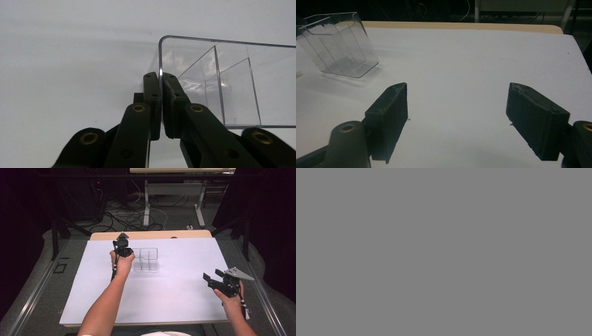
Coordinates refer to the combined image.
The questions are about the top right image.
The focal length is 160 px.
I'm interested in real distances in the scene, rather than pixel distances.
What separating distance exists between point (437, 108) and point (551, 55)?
239mm

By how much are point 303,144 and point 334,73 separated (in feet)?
0.474

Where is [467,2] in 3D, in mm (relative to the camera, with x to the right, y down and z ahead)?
(241, -844, 1686)

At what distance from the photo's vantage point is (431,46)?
0.382 meters

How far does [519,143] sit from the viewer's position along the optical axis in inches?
7.52

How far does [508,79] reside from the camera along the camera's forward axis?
0.891 feet

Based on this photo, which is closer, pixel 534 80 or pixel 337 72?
pixel 534 80

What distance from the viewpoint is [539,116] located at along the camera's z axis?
2.84 inches

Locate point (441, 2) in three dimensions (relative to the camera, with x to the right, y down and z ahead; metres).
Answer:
(-0.024, -0.848, 1.691)

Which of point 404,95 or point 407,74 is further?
point 407,74

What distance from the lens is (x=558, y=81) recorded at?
0.257 m

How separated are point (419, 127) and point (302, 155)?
15.6 cm

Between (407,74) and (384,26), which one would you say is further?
(384,26)

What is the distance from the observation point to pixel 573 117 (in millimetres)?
207

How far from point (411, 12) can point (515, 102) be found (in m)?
1.842

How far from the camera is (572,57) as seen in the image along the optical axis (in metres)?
0.295

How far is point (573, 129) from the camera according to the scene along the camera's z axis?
0.064 metres
